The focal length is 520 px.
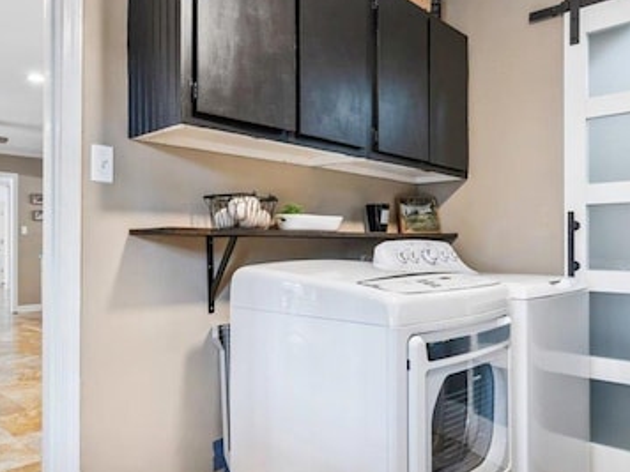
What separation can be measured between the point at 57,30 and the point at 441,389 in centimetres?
149

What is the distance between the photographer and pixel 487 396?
1.62m

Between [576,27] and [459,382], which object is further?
[576,27]

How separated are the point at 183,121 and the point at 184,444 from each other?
3.66 feet

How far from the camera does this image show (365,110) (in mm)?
2106

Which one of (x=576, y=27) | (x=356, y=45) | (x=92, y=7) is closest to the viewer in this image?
(x=92, y=7)

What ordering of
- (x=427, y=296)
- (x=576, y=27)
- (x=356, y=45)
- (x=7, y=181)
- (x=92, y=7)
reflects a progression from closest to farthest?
1. (x=427, y=296)
2. (x=92, y=7)
3. (x=356, y=45)
4. (x=576, y=27)
5. (x=7, y=181)

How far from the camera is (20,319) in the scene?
6.66 metres

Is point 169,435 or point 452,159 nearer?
point 169,435

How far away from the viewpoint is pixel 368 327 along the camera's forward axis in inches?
50.6

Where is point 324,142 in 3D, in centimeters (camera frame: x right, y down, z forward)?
(3, -35, 195)

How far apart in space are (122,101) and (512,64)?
196 centimetres

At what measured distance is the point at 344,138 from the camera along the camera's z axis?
200 cm

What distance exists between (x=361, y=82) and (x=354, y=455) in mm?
1398

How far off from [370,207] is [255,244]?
779mm

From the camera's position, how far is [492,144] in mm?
2752

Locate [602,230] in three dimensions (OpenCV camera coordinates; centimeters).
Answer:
(131, -2, 244)

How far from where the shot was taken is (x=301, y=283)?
1.46 m

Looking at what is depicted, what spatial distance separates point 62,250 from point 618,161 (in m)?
2.32

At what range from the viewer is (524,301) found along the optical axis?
1727 millimetres

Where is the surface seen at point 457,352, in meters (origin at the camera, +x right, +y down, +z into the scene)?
(0.37, 0.31, 1.39)

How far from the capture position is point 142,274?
1.70 m

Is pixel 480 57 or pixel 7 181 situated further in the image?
pixel 7 181
